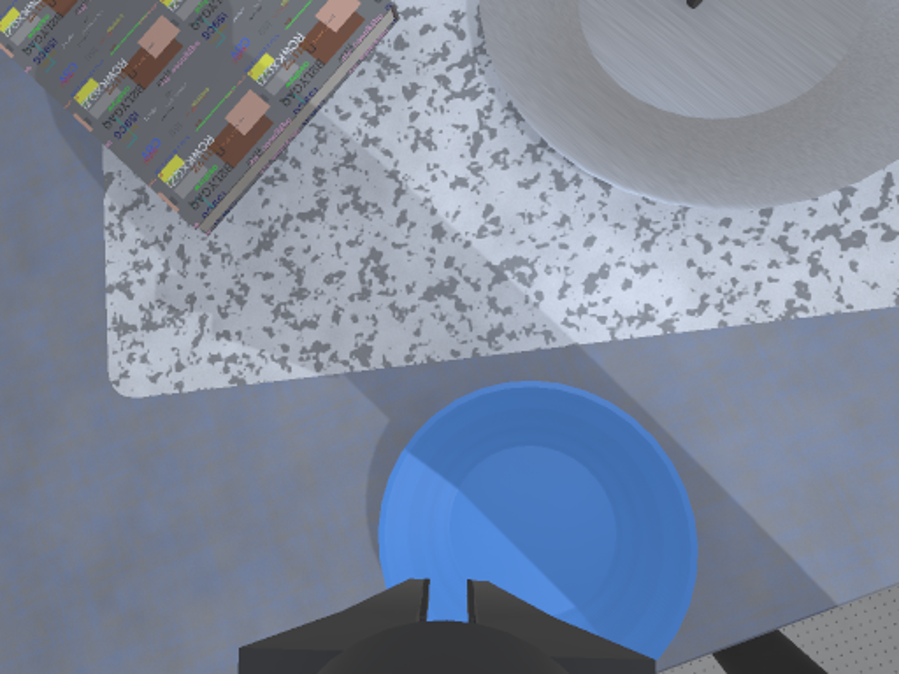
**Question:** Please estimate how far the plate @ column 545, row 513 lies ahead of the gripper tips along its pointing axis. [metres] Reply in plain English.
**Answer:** In the gripper's forward direction, the gap from the tips to the plate @ column 545, row 513 measures 0.106 m.

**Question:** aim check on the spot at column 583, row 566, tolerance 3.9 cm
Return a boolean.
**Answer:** False

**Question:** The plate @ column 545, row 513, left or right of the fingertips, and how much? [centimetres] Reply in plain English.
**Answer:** For the fingers to line up with the plate @ column 545, row 513, the hand should shift 4.7 cm right.

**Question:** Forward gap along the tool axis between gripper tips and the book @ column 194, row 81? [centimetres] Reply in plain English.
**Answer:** Projected onto the approach axis, the distance from the fingertips to the book @ column 194, row 81 comes to 14.2 cm.

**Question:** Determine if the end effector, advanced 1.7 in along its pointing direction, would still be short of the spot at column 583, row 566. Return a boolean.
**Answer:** True

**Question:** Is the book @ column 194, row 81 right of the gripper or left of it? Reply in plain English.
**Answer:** With the gripper as reference, the book @ column 194, row 81 sits to the left.

